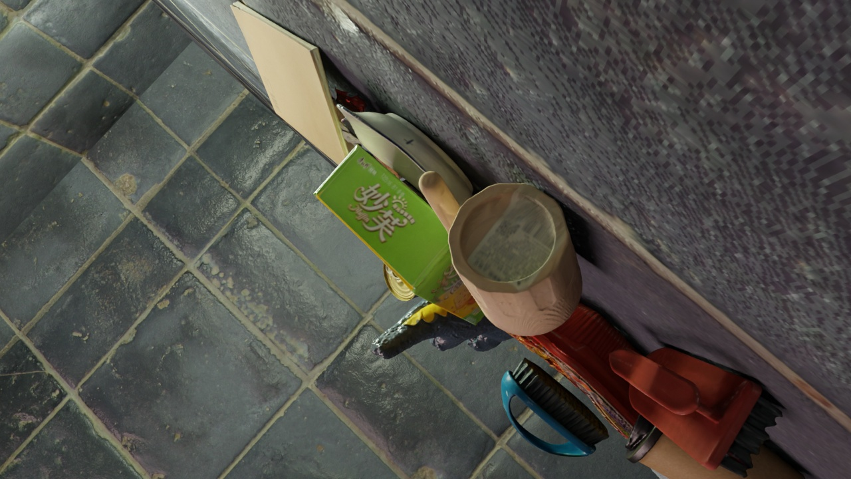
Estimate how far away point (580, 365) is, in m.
0.65
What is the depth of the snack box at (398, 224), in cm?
65.3
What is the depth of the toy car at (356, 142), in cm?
79.1
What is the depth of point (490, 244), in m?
0.40
